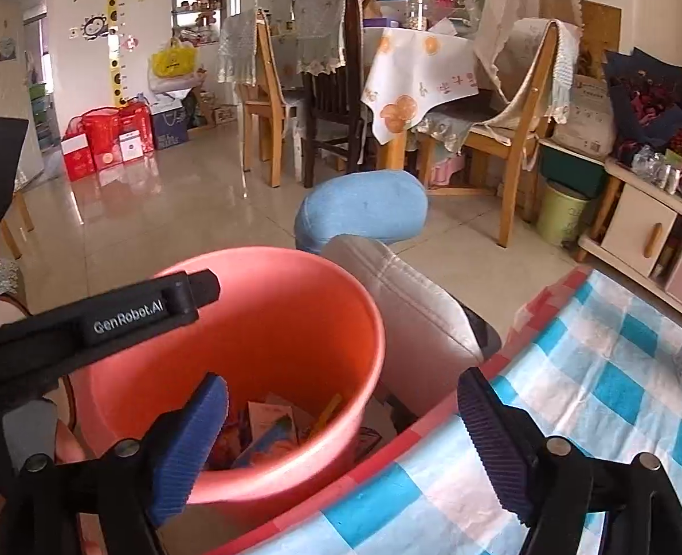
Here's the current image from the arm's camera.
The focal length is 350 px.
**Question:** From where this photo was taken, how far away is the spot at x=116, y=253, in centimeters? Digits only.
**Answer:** 127.0

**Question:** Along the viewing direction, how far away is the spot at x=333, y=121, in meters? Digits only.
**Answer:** 1.396

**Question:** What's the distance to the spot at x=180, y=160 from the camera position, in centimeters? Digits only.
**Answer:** 223.2

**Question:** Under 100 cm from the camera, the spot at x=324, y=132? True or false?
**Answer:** False.

